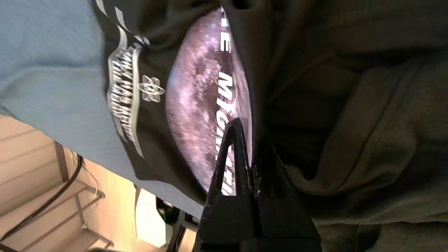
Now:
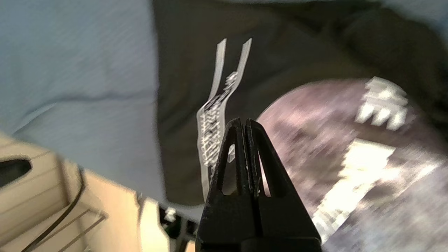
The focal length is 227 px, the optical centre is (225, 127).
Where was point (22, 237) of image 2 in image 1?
[19, 209]
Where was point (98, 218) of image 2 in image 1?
[96, 196]
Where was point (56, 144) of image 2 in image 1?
[36, 118]
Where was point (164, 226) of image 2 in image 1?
[161, 211]
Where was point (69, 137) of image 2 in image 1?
[50, 111]
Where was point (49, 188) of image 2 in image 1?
[47, 163]
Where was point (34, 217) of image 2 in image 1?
[31, 191]
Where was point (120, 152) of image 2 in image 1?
[108, 133]
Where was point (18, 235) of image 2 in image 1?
[16, 207]
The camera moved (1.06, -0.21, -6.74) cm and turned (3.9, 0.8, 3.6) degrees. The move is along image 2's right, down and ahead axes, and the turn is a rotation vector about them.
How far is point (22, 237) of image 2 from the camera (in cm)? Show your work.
Match in image 1: (19, 209)
Lens distortion: small
With the camera's turn undone = (19, 209) rotated by (-3.9, -0.8, -3.6) degrees = (13, 242)
Shift in x = 13 - 22 = -9 px, too small to triangulate
Estimated depth ≈ 133.7 cm
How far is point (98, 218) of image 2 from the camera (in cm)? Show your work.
Match in image 1: (96, 196)
Lens distortion: small
With the camera's turn undone = (96, 196) rotated by (-3.9, -0.8, -3.6) degrees = (94, 222)
Shift in x = 94 - 98 = -4 px, too small to triangulate
Estimated depth ≈ 146.8 cm
